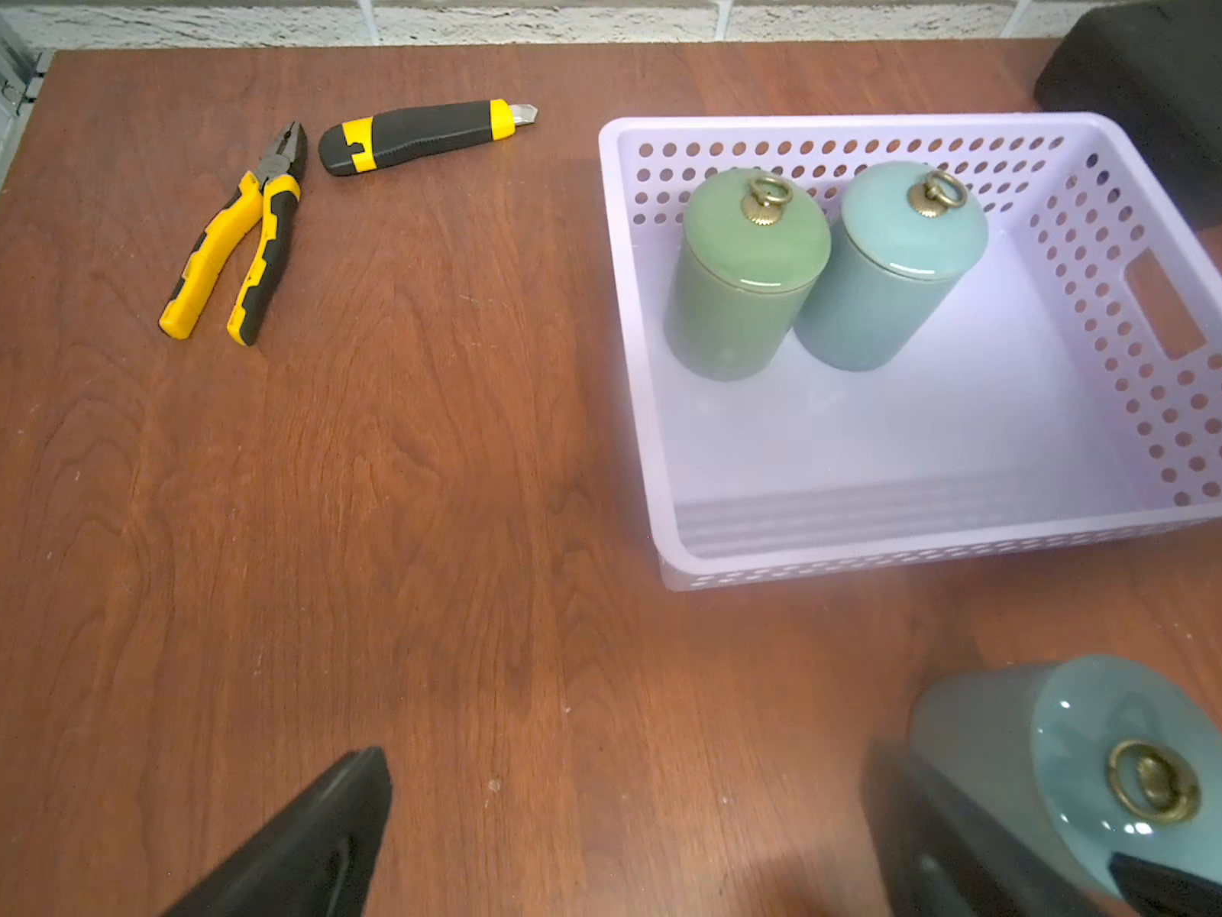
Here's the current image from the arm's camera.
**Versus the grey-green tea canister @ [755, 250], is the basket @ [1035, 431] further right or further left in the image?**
right

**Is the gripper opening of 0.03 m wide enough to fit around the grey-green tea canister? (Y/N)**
N

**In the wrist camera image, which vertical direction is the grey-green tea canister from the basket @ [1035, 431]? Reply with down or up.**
up

